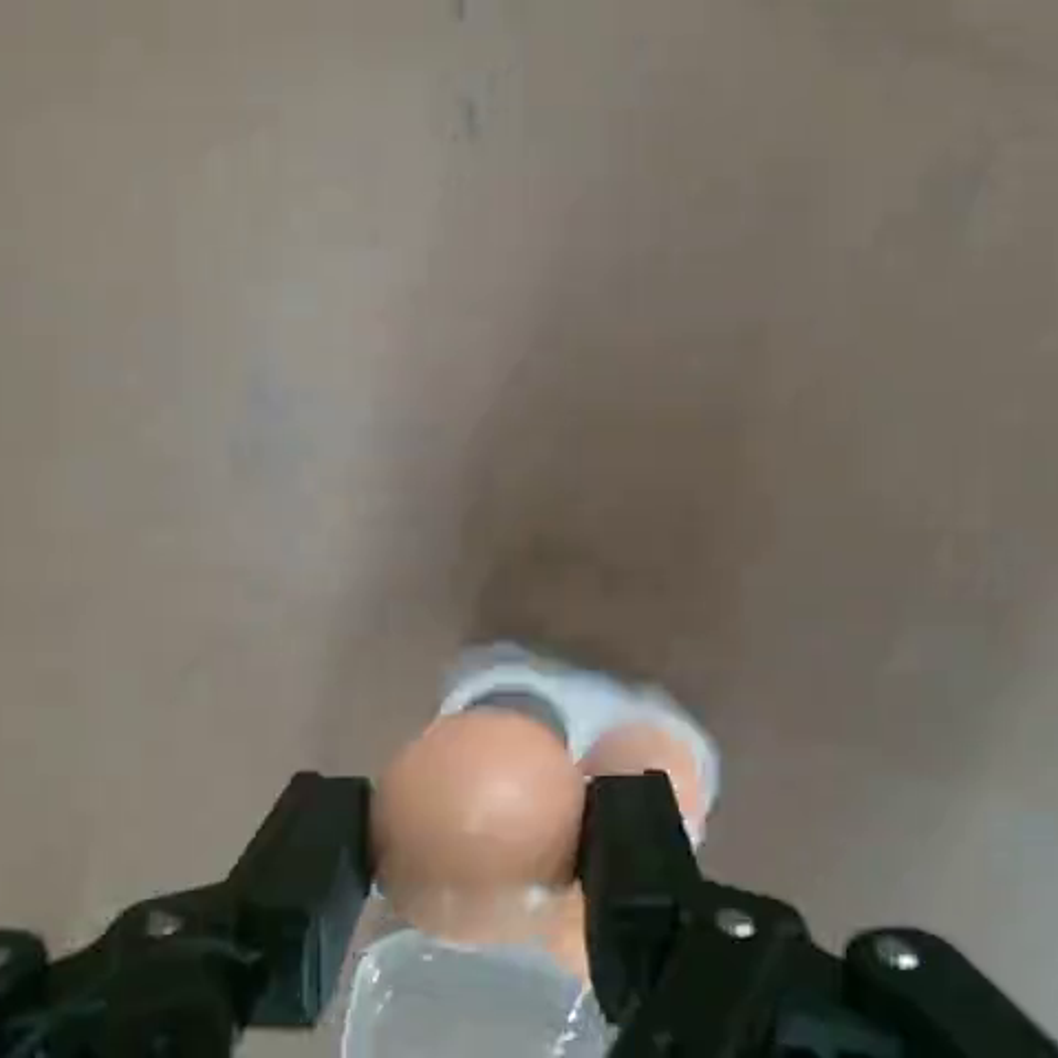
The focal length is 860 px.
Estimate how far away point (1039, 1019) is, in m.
0.380
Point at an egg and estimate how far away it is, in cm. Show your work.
Location: (477, 803)
Opposite edges: (478, 710), (478, 942)
Apparent size = 942 - 710 = 232 px
True size ≈ 3.4 cm
Depth = focal length × true size / apparent size = 860 × 3.4 / 232 = 12.6 cm
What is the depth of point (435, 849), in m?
0.122
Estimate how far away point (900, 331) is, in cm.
31.8
